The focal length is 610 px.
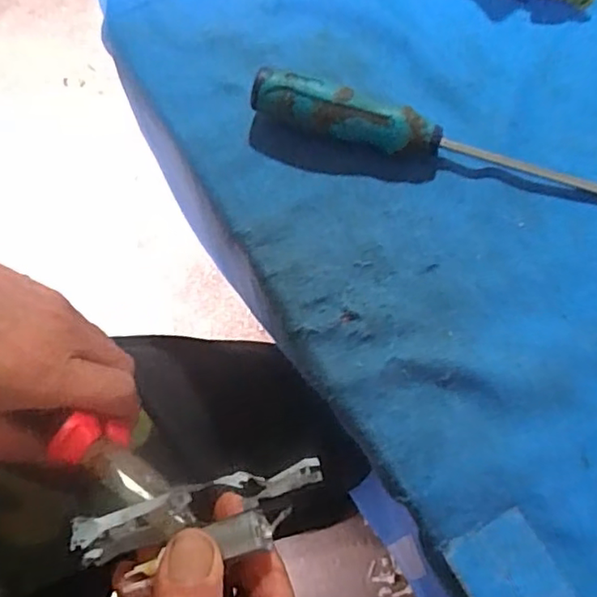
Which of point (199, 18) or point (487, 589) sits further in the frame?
point (199, 18)

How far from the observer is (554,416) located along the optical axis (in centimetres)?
30.2

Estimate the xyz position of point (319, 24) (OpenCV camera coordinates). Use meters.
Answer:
(0.013, -0.174, 0.383)

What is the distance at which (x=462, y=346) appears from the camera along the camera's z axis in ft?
1.03

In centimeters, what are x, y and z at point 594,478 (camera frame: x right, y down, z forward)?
(14.1, 8.5, 29.3)

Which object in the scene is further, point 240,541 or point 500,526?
point 500,526

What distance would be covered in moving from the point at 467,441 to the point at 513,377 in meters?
0.04

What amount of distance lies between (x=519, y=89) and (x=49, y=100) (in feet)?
3.31

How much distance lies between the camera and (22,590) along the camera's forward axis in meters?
0.34

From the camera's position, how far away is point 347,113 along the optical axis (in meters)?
0.33

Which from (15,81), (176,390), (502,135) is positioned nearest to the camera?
(502,135)

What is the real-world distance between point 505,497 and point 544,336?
84 millimetres

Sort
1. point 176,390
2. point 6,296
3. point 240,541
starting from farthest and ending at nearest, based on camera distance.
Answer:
1. point 176,390
2. point 6,296
3. point 240,541

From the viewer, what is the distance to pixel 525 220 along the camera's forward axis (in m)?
0.34

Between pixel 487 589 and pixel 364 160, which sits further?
pixel 364 160

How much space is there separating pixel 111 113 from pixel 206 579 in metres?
1.06

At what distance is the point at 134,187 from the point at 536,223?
83.9cm

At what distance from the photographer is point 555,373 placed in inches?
12.18

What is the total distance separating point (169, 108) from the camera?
0.36 meters

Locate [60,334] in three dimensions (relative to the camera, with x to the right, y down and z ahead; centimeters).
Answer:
(-11.0, 1.6, 28.6)

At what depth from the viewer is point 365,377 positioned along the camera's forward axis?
0.31 meters

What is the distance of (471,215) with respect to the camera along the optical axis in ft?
1.12

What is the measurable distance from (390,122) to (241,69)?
0.347ft
